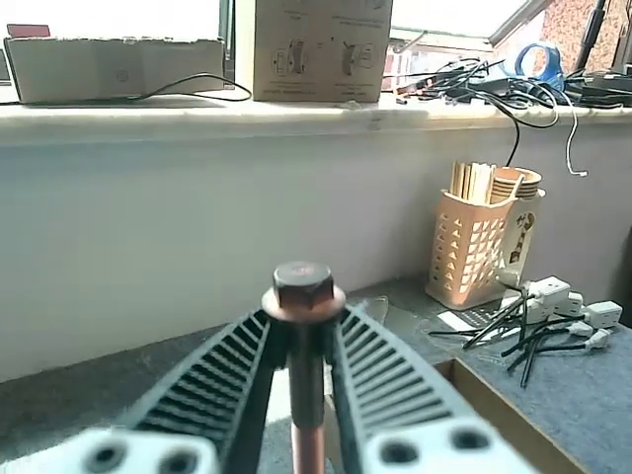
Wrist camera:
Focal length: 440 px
Question: Now find how far the cream basket seen at (476, 248) is from the copper bolt seen at (303, 337).
(A) 0.267m (B) 0.527m (C) 0.135m
Answer: B

Question: Tell me how far into the scene the cream basket seen at (476, 248) sits, measured from the camera.
(A) 0.100m (B) 0.329m (C) 0.182m (D) 0.596m
Answer: D

Question: Which one is more in the foreground, the surface at (260, 110) or the copper bolt seen at (303, 337)?
(A) the copper bolt seen at (303, 337) (B) the surface at (260, 110)
Answer: A

Question: Looking at this photo, is the surface at (506, 38) or the surface at (350, 232) farther from where the picture was taken?
(A) the surface at (506, 38) (B) the surface at (350, 232)
Answer: A

Question: Tell me the distance from the viewpoint to the surface at (497, 246).
(A) 1.260m (B) 0.305m (C) 2.564m (D) 0.620m
Answer: D

Question: For the surface at (398, 173) and the surface at (245, 17), which is farther from the camera?
(A) the surface at (398, 173) (B) the surface at (245, 17)
Answer: A

Question: Please give distance of the surface at (350, 232) from the surface at (506, 38).
(A) 1.015m (B) 4.396m (C) 2.112m (D) 9.151m
Answer: A

